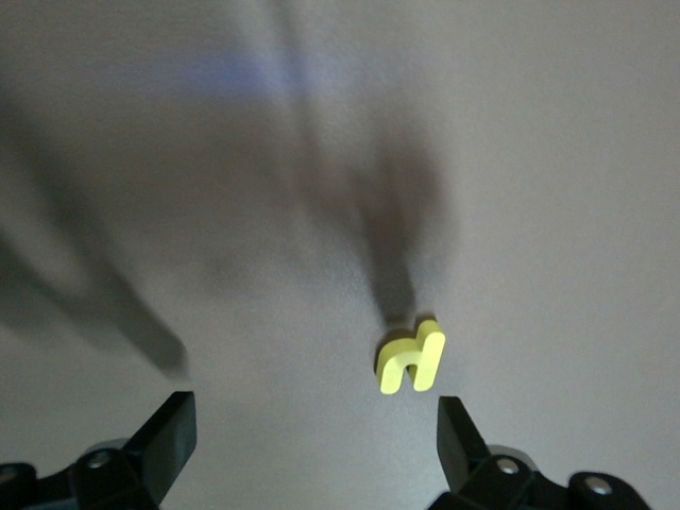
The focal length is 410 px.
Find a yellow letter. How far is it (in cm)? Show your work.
Position in the image: (419, 353)
Opposite edges: (378, 359), (441, 353)
Size in pixels = sqrt((441 - 378)**2 + (359 - 353)**2) = 63 px
True size ~ 2.5 cm
Distance = focal length * true size / size in pixels = 410 * 2.5 / 63 = 16.3 cm
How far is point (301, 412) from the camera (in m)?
0.18
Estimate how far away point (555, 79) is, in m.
0.12
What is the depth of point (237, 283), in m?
0.14
